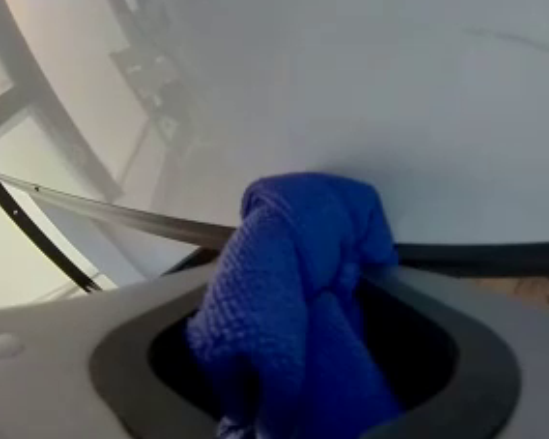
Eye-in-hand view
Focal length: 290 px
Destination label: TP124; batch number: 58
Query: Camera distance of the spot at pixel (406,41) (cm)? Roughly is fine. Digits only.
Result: 6
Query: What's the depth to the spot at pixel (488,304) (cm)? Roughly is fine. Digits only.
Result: 7
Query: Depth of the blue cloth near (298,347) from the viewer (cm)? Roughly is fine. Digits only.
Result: 7
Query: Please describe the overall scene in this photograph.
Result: A crumpled, textured blue cloth is held in a grey and black gripper in the foreground. Behind it is a large, smooth, glossy white surface with a dark lower edge and faint reflections. Brighter white areas are visible at the left side.
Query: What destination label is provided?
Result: TP124
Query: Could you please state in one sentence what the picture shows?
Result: The picture shows a bunched-up blue cloth at a gripper, in front of a glossy white surface.
